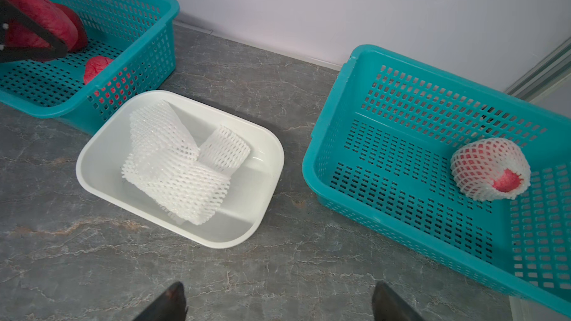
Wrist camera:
The side-to-side move that centers the gripper on the netted apple located at (486, 168) is 293 millimetres right.
Measured from the fingertips, the rounded white tub located at (81, 168) is 296 millimetres away.
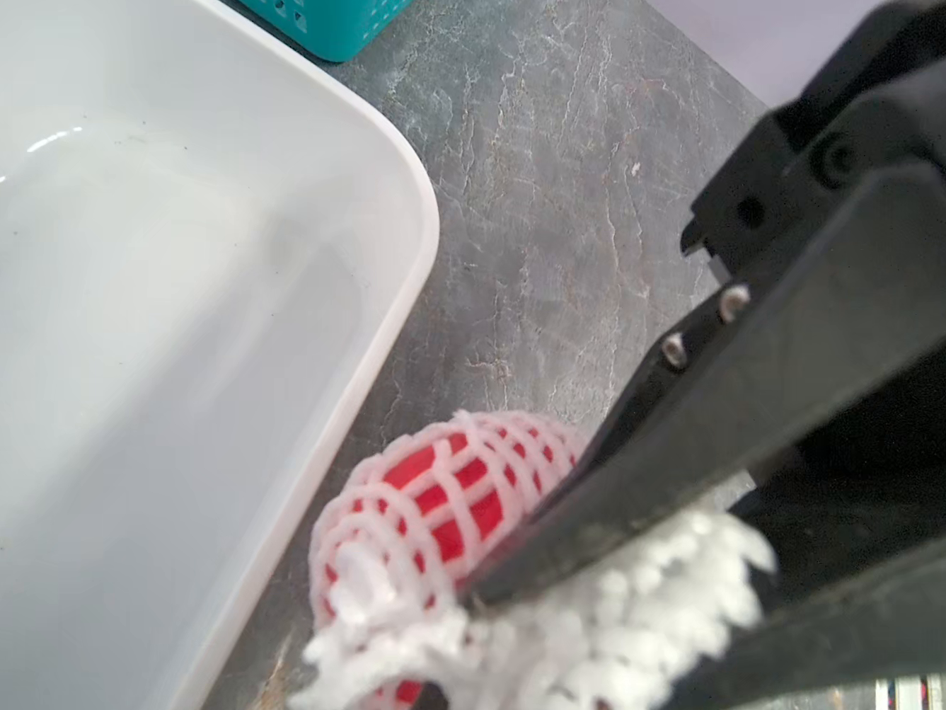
The side-to-side move that centers the gripper on the apple located at (453, 507) is 11 millimetres left.
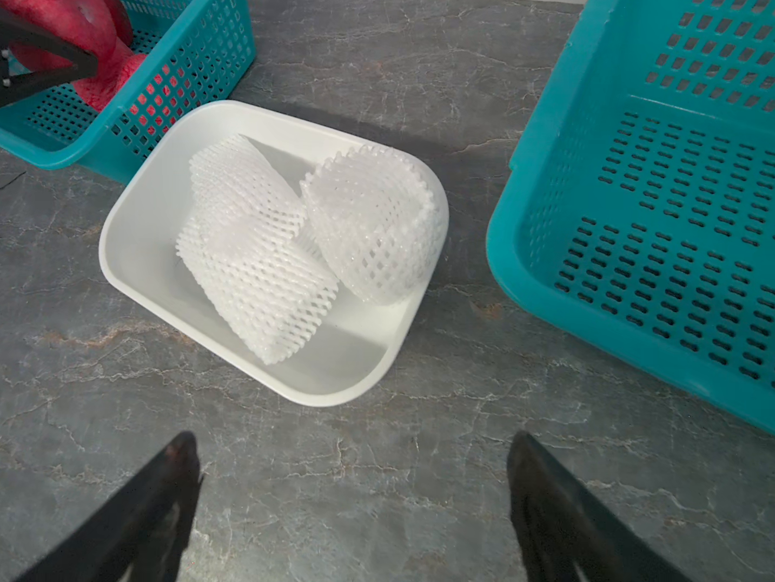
The side-to-side move that centers the gripper on the pinkish-red streaked apple located at (52, 6) is 240 millimetres left.
